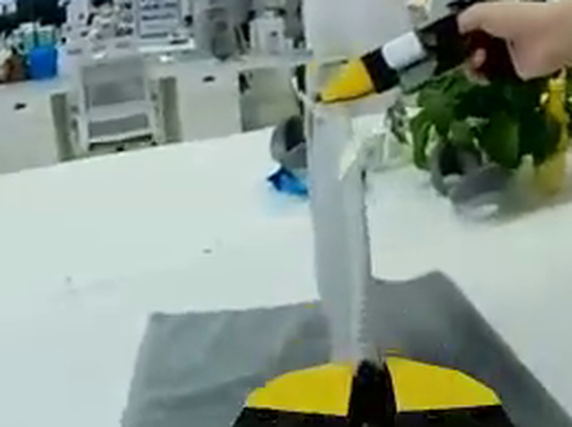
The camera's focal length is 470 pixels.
point-to-point distance the spot at (7, 139)–the spot at (406, 51) (cm): 269.1
depth gap the spot at (7, 139) vs the spot at (445, 132) (cm): 158.8
distance between the spot at (130, 364) and the spot at (445, 132) (cm): 62.6
distance the spot at (378, 152) to the spot at (316, 344) (cm): 54.1
deeper of the spot at (378, 152) and the spot at (406, 51): spot at (378, 152)
measured depth of the spot at (130, 364) (cm): 43.0
